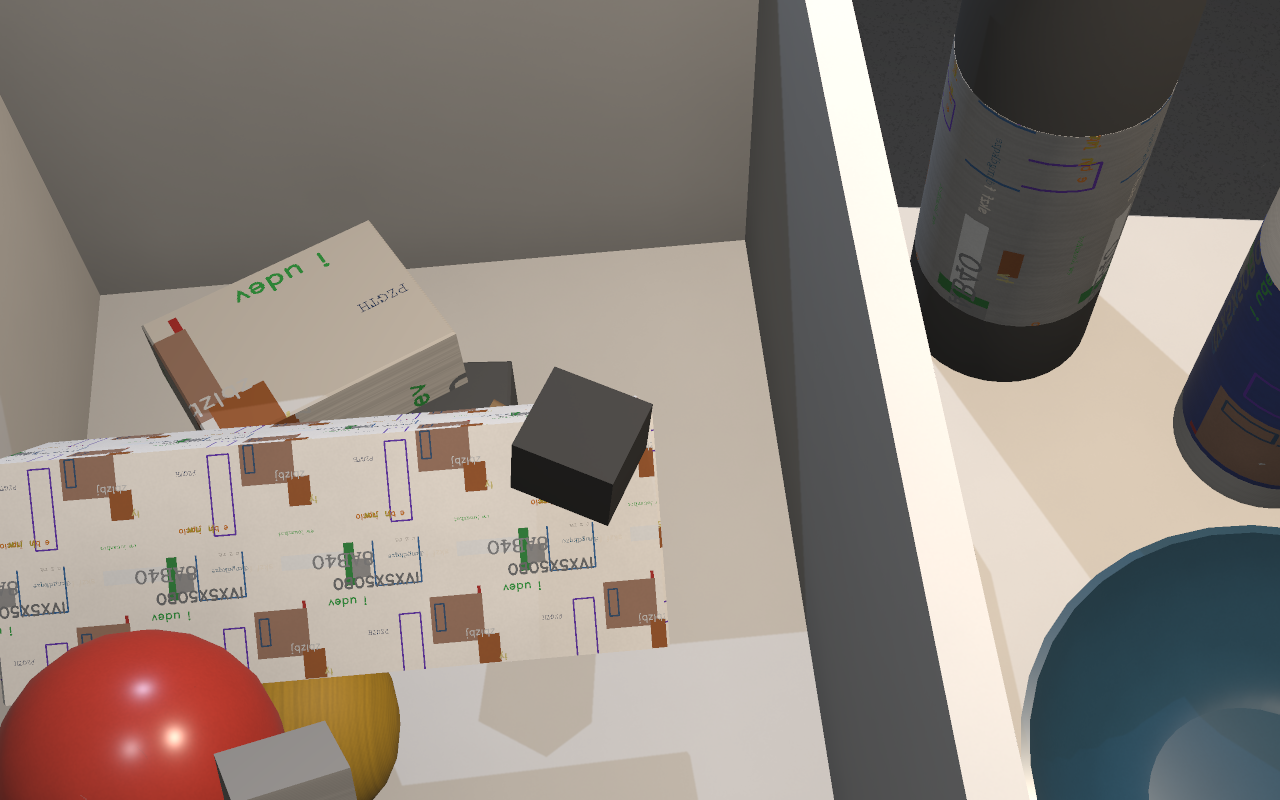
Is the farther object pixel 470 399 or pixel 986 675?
pixel 470 399

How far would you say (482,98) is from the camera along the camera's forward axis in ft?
2.058

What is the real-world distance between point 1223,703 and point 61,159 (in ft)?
1.550

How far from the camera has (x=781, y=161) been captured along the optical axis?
1.888ft

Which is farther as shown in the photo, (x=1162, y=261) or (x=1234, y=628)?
(x=1162, y=261)

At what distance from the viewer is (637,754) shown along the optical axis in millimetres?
597

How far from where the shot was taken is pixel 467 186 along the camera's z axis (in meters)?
0.669

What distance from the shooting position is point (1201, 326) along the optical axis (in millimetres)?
693

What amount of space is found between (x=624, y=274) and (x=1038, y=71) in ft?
0.740

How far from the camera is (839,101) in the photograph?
1.543 ft

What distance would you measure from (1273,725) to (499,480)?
11.85 inches

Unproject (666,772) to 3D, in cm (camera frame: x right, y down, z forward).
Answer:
(0.9, 13.1, 59.3)

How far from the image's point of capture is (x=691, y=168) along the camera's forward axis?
67.3 centimetres

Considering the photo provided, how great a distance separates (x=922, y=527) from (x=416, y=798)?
264mm

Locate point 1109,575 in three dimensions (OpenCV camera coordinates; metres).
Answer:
(0.163, 0.061, 0.583)

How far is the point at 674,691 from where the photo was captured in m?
0.609

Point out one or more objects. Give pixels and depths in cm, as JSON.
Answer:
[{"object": "box", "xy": [310, 341], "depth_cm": 59.9}]

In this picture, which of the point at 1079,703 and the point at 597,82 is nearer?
the point at 1079,703
